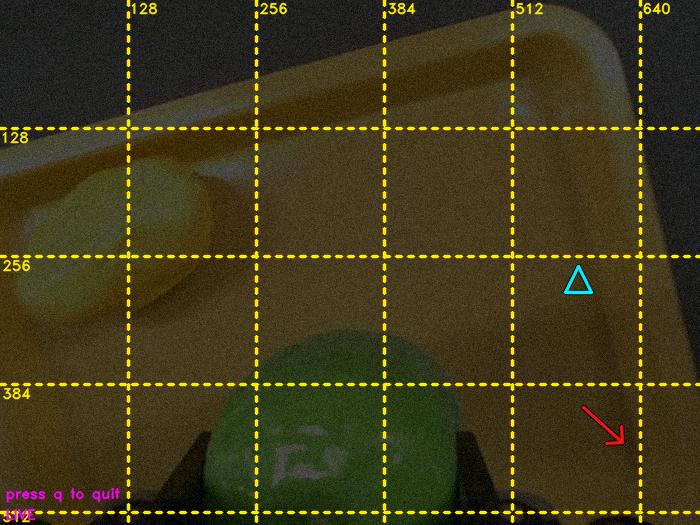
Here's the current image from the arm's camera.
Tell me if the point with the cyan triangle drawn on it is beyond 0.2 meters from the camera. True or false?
True.
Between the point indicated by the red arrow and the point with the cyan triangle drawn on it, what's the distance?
0.088 meters or so.
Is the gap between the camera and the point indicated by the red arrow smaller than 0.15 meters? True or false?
False.
